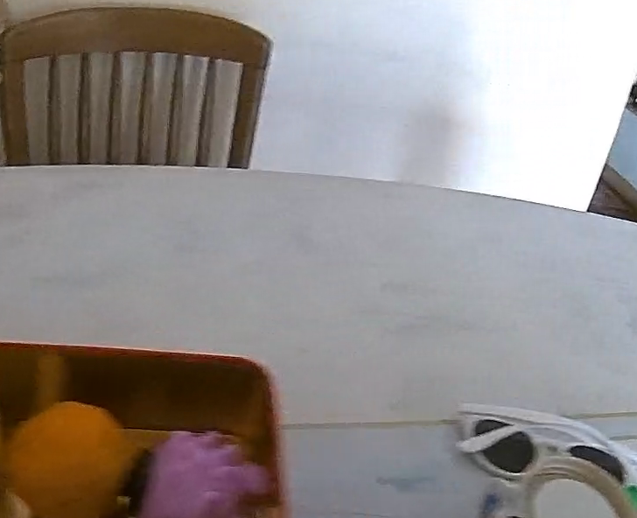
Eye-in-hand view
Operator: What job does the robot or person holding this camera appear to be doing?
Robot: It may be sorting or picking up small items on a table, though no action is clearly under way.
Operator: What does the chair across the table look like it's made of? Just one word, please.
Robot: Wood
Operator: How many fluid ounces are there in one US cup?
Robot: 8 fluid ounces
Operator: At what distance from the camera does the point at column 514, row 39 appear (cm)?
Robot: 125.3 centimeters
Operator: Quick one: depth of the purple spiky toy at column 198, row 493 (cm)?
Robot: 23.8 centimeters
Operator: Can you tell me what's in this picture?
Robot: A pale table holds a red-rimmed bin with an orange round object and a purple bumpy item inside, with white sunglasses and a round object to the right and a slatted chair behind.
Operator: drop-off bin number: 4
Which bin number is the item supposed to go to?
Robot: It should go to bin number 4.
